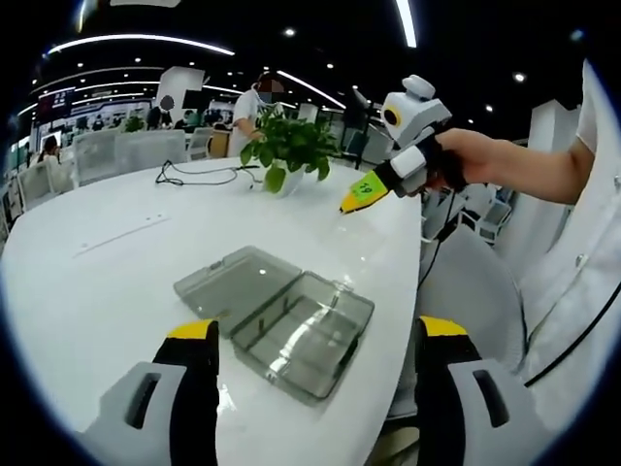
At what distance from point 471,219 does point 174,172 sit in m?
2.72

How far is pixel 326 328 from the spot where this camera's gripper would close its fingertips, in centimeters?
16.4

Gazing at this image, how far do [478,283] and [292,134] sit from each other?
25.05 inches

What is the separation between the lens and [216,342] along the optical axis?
0.291 feet

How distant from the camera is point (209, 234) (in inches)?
15.74

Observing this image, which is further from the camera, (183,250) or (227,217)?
(227,217)

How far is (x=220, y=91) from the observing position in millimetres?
4019

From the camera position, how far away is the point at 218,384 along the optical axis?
154mm

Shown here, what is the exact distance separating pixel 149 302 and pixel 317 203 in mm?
602

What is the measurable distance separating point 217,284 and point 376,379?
24.6cm

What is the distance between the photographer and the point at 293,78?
13.537 ft

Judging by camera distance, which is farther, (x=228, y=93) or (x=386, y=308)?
(x=228, y=93)

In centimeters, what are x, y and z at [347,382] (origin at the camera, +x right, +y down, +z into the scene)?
(3.9, 17.8, 19.1)

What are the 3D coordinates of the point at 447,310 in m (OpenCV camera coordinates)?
(0.216, 0.126, 0.263)

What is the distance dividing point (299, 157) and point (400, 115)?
1.589ft

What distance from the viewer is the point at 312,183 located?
3.132 feet

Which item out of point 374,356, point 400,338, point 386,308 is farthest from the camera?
point 386,308

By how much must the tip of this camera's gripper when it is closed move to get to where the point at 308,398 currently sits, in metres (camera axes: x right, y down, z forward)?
(-0.011, 0.120, 0.050)

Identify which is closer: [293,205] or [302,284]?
[302,284]

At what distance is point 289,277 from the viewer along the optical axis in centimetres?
30.3

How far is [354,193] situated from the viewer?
19.1cm

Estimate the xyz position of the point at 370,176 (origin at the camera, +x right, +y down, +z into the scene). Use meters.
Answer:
(0.053, -0.053, 0.185)

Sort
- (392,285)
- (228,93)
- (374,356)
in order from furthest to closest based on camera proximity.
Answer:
1. (228,93)
2. (392,285)
3. (374,356)

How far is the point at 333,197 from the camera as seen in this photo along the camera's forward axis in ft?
2.71

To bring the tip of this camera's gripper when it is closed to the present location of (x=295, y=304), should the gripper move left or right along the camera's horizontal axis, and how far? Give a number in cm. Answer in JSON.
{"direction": "left", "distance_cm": 3.2}

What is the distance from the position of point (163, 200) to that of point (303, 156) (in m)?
0.47

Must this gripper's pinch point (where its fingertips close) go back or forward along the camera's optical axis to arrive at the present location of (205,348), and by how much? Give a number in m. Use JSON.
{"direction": "back", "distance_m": 0.042}
